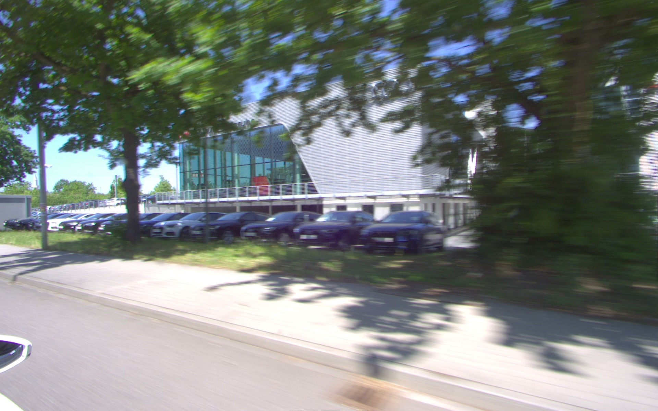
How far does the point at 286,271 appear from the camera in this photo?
699cm

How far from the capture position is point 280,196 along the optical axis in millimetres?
29973

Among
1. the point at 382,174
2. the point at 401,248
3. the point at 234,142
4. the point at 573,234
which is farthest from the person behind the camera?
the point at 382,174

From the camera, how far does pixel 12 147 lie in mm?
21630

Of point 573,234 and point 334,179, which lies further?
point 334,179

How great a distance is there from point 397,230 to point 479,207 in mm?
2989

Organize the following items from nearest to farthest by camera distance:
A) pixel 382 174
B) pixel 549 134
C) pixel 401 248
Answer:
pixel 549 134
pixel 401 248
pixel 382 174

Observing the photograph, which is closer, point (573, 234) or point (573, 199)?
point (573, 234)

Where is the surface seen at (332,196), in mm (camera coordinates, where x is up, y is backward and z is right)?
(1152, -27103, 273)

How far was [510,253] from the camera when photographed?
584cm

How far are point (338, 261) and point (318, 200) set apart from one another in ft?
74.0

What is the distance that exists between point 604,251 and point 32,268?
12.0 metres

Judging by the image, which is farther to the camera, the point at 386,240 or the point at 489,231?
the point at 386,240

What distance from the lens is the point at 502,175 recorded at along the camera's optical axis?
6.21m

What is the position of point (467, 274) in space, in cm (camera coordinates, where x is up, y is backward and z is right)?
(-104, -581, 239)

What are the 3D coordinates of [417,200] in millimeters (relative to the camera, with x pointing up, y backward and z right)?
(800, -25325, 6621)

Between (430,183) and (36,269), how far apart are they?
24.4 m

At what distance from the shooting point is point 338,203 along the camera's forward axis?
28930mm

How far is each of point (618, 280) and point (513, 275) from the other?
4.23ft

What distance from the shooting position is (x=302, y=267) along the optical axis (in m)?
7.08

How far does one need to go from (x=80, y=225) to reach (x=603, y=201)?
76.3 ft

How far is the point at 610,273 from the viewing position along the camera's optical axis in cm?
488

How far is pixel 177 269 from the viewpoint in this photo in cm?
773
